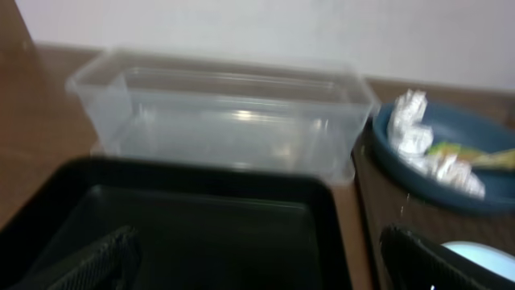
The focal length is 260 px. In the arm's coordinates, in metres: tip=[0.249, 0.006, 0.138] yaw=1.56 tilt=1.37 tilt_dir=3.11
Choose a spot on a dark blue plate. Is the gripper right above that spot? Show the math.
Dark blue plate: pixel (460, 127)
Spot straight below the gripper: below the picture
Error right in the picture ~ 0.320 m
Error up in the picture ~ 0.275 m
Picture right, in the arm's axes = (cos(yaw), sin(yaw)) = (cos(1.56), sin(1.56)) = (0.011, 1.000)
Picture up, in the arm's axes = (-sin(yaw), cos(yaw)) = (-1.000, 0.011)
Move = error right * picture right + error up * picture up = 0.320 * (0.011, 1.000) + 0.275 * (-1.000, 0.011) = (-0.271, 0.323) m
Target = tip + move = (0.249, 0.006) + (-0.271, 0.323) = (-0.022, 0.329) m
Distance to move = sqrt((-0.271)**2 + 0.323**2) = 0.422 m
Lined up (within 0.02 m)? 0.422 >= 0.02, so no
